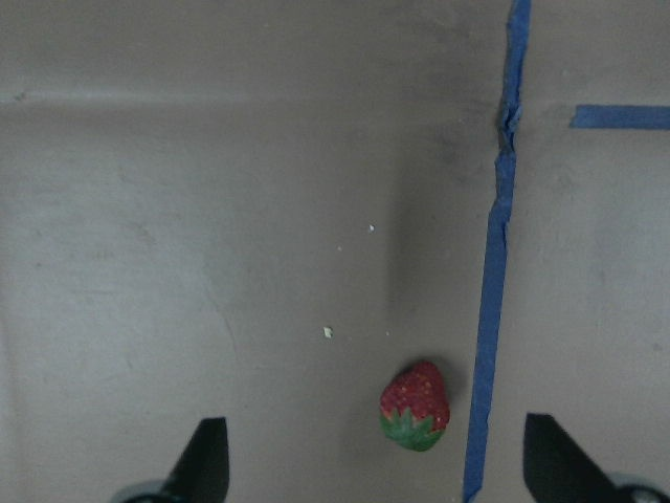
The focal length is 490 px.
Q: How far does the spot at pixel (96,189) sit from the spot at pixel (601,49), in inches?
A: Just about 9.0 in.
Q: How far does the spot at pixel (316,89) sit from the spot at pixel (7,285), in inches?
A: Just about 6.7 in.
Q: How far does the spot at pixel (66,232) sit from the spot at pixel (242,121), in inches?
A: Just about 3.8 in.
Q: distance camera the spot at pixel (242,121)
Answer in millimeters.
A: I'd say 212 mm.
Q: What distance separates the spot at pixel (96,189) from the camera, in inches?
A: Somewhere near 8.6 in.
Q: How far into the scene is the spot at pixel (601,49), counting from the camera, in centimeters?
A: It's roughly 20.5 cm from the lens.
